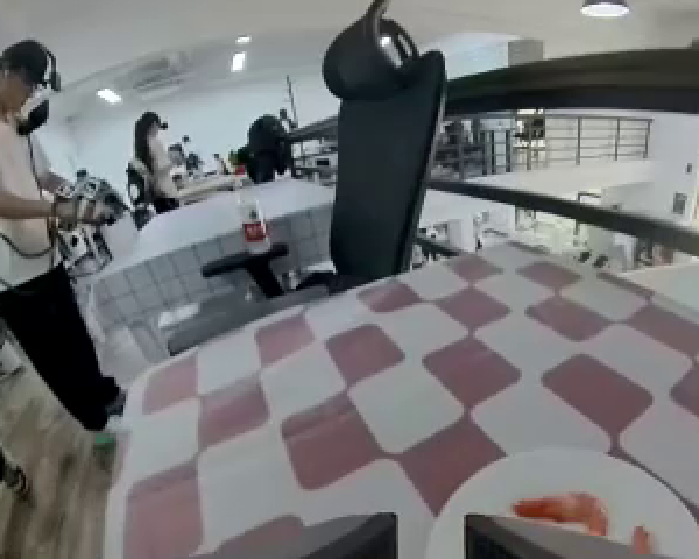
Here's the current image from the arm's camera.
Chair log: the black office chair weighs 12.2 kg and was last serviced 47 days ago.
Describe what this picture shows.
A gripper is over a table with a red and white checkered covering and a plate of reddish-orange pieces, with an office chair and people in a bright indoor workspace behind it.
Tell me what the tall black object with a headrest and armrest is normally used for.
It is an office chair, which is normally used for sitting at a desk or table.
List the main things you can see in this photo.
There is a checkered tablecloth, a white plate with reddish-orange pieces on it, a black office chair, a bottle with a red label, a railing and people in the background.
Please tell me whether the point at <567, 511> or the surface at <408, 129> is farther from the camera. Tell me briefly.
Probably the surface at <408, 129>.
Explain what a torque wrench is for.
A torque wrench is used to tighten a bolt or nut to a specific torque.
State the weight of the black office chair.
The black office chair weighs 12.2 kg.
